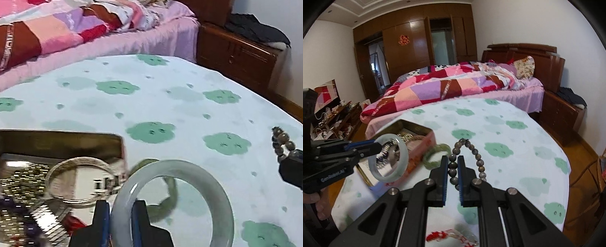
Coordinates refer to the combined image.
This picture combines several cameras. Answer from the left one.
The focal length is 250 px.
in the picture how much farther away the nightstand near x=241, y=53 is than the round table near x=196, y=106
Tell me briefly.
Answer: 39.4 inches behind.
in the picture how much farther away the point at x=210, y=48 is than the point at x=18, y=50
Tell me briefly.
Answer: 29.6 inches behind.
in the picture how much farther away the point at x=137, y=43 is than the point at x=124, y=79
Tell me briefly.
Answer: 27.9 inches behind.
